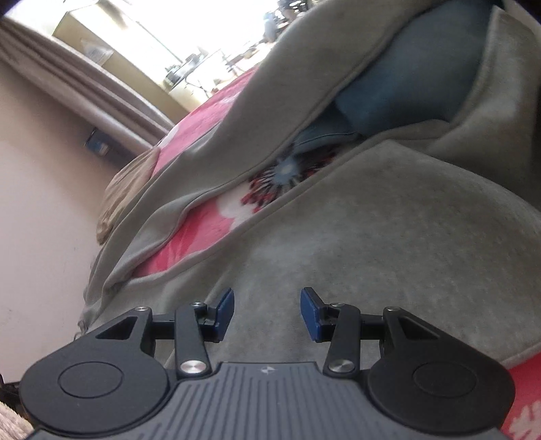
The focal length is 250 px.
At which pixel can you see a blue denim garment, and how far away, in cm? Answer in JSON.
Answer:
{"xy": [406, 81], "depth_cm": 18.7}

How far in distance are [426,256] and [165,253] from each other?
1.207 ft

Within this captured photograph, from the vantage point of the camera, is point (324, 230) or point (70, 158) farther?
point (70, 158)

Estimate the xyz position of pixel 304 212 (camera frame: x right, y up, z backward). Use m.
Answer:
(0.035, 0.008, -0.260)

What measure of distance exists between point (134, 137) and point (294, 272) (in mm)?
1625

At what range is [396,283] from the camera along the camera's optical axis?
161mm

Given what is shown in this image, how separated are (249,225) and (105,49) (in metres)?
2.113

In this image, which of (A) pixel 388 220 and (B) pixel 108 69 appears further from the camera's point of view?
(B) pixel 108 69

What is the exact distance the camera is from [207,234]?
1.142 ft

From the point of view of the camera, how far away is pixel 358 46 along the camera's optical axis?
209mm

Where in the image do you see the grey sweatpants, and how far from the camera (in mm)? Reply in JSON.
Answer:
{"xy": [389, 237], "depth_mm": 189}

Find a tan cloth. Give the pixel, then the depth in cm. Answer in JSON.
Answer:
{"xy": [127, 190], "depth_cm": 63.7}

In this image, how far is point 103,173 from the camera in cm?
150.7

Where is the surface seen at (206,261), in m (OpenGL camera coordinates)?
(-0.078, -0.050, -0.299)

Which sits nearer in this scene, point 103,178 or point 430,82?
point 430,82

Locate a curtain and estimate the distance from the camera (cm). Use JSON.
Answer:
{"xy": [75, 87], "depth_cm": 114.6}

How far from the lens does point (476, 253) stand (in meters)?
0.132

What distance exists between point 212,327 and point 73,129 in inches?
78.09

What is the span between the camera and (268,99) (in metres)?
0.309

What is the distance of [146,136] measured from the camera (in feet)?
5.027

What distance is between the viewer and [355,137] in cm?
26.7
